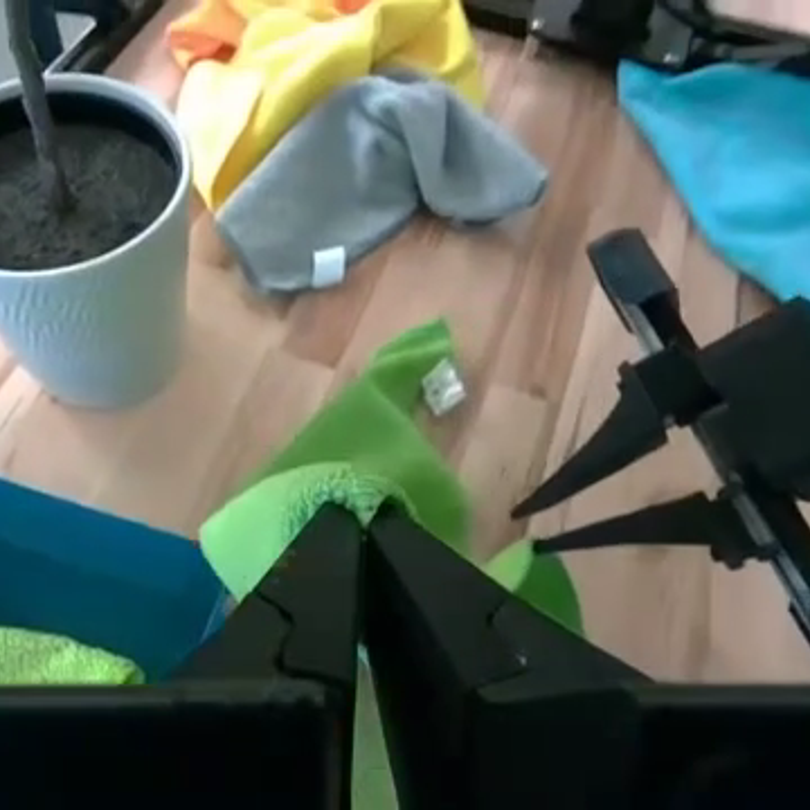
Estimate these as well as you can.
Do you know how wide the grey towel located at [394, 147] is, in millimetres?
103 millimetres
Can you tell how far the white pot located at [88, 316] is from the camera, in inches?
13.1 inches
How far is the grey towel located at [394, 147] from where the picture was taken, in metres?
0.499 metres
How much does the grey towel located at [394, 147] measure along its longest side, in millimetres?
197 millimetres
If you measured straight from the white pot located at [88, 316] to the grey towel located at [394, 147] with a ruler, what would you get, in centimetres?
26.9 centimetres
